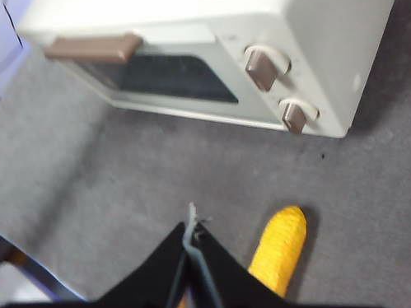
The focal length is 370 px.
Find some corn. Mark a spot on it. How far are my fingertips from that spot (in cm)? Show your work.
Where the fingertips would meet: pixel (190, 231), depth ≈ 13.4 cm
Corn: pixel (278, 250), depth ≈ 33.7 cm
Forward = object depth - fingertip depth = 33.7 - 13.4 = 20.3 cm
Right of the fingertips ≈ 8.0 cm
Down from the fingertips ≈ 5.7 cm
Distance = sqrt(forward^2 + right^2 + down^2) = sqrt(20.3^2 + 8.0^2 + 5.7^2) = 22.6 cm
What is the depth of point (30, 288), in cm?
54.0
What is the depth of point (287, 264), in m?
0.336
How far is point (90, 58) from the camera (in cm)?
35.3
